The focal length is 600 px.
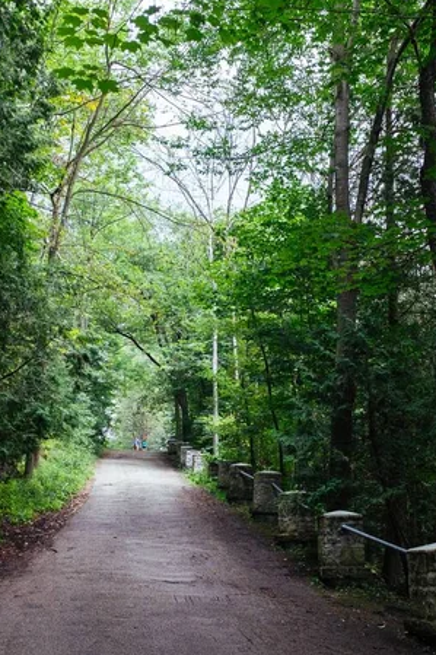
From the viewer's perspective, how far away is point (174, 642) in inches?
208

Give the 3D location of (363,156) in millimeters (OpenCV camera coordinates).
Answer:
(2743, -3208, 11177)

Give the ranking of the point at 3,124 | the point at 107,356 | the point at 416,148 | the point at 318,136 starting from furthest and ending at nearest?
the point at 107,356
the point at 318,136
the point at 416,148
the point at 3,124

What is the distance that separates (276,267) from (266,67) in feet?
13.0

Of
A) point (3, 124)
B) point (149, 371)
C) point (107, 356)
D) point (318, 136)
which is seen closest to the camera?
point (3, 124)

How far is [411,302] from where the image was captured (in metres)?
10.1

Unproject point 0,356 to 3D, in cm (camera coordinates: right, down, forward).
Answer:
(-360, 48, 995)

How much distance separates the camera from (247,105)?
12.8 metres

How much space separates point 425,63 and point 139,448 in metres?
47.4

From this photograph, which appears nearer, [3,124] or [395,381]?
[3,124]

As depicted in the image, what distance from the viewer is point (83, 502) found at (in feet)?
50.9

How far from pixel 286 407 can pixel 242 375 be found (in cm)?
492

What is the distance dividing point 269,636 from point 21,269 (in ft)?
23.0

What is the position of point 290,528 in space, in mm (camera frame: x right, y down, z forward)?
(1197, 3299, 9813)

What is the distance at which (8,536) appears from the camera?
10.3 meters

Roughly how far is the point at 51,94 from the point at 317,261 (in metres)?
5.23

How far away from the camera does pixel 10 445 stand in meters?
11.0

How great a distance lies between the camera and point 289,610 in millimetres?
6566

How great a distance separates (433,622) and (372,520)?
16.8 ft

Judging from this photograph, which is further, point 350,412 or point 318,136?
point 318,136

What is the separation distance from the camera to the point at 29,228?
10852 mm

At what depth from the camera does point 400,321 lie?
10.8m

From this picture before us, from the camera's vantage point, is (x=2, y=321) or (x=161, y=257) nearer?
(x=2, y=321)
